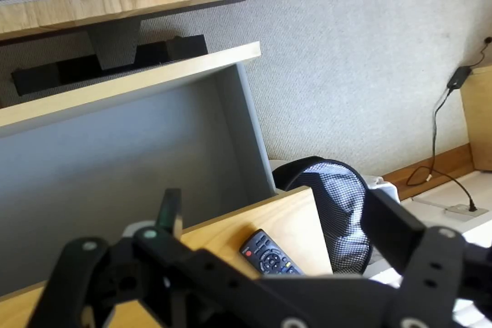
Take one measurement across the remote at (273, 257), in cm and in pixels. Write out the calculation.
Actual size: about 5.0 cm
Edge pixels: (259, 272), (282, 249)
Apparent size = sqrt((282 - 259)^2 + (272 - 249)^2) = 33 px
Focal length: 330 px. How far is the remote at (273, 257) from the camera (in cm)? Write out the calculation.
Depth = focal length * actual size / apparent size = 330 * 5.0 / 33 = 50.0 cm
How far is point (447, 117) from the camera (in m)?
1.48
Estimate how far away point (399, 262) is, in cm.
13.0
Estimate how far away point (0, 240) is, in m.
0.66
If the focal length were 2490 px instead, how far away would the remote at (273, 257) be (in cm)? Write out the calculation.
Depth = focal length * actual size / apparent size = 2490 * 5.0 / 33 = 377.3 cm
